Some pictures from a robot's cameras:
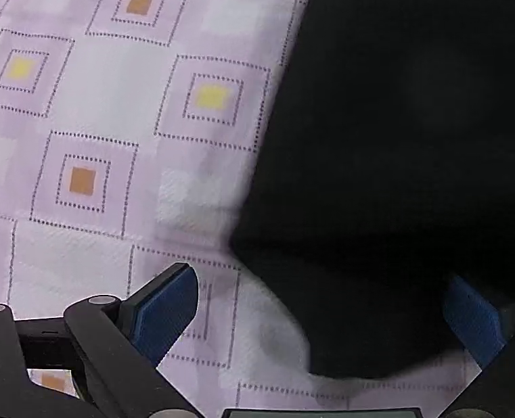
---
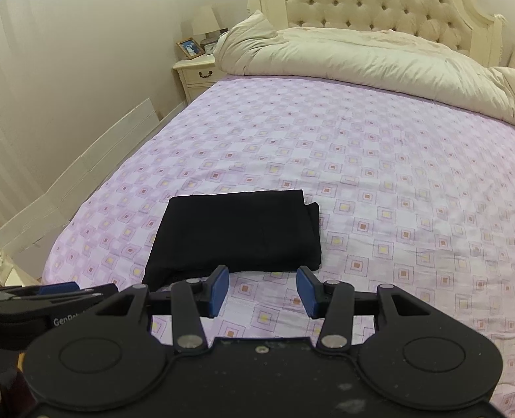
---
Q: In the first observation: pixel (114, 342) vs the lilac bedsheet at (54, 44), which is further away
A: the lilac bedsheet at (54, 44)
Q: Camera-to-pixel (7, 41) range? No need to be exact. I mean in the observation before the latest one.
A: 182 mm
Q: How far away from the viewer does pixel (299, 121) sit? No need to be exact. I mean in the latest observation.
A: 719 mm
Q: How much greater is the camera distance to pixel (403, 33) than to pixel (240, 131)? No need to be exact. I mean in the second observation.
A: 404 mm
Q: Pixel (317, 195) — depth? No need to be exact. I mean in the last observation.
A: 506 mm
